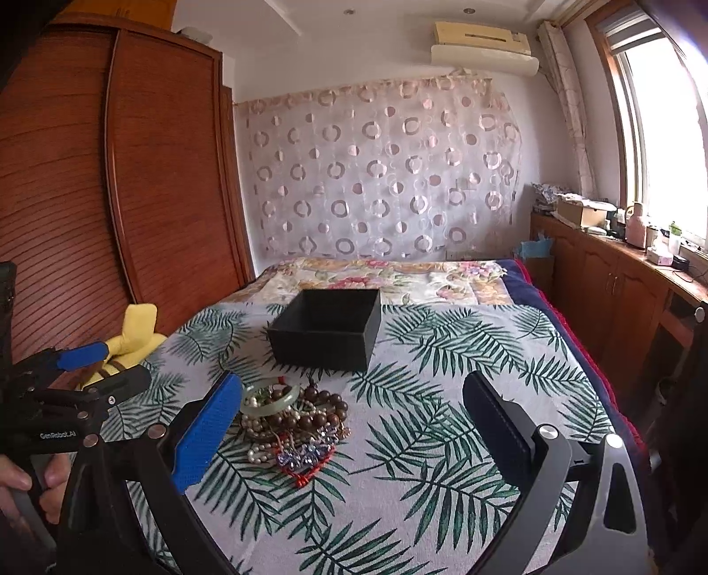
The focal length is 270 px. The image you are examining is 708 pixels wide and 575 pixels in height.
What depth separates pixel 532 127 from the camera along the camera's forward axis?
153.1cm

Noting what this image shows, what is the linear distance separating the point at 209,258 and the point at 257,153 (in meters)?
1.37

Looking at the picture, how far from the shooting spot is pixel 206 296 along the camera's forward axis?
1.20 meters

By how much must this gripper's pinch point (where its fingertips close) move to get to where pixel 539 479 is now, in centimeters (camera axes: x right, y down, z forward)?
(4.4, 0.7, -8.6)

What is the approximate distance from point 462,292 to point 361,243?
126.2cm

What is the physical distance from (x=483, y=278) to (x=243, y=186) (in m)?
2.12

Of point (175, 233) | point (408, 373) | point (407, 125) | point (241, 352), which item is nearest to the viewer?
point (408, 373)

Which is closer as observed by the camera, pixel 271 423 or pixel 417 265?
pixel 271 423

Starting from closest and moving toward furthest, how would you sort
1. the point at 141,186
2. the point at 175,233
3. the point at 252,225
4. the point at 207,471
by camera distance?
the point at 207,471
the point at 141,186
the point at 175,233
the point at 252,225

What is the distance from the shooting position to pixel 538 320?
377 millimetres

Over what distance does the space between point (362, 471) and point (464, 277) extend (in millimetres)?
1247

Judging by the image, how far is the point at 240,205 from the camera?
2209mm

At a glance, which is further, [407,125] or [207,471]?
[407,125]

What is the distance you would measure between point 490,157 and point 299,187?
158.6cm

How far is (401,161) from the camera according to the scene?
1.92 m

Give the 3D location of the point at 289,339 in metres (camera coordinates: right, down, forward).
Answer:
(-0.079, 0.052, 0.331)

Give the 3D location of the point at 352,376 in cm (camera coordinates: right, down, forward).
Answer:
(-0.1, 9.6, 32.5)

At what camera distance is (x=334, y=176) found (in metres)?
2.06

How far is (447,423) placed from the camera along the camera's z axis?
24.1 cm

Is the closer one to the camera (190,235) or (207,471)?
(207,471)

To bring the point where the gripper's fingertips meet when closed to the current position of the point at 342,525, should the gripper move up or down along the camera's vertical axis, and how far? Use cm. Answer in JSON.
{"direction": "down", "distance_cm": 14.0}

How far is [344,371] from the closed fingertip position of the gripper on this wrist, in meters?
0.21

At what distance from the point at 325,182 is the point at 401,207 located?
2.114ft

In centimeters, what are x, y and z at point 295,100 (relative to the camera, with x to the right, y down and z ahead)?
(-48.0, -165.9, 181.3)

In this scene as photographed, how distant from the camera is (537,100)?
4.609ft

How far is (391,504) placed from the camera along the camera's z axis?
0.561 feet

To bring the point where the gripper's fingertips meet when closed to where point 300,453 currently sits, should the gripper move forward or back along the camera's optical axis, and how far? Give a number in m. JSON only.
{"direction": "forward", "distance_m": 0.082}
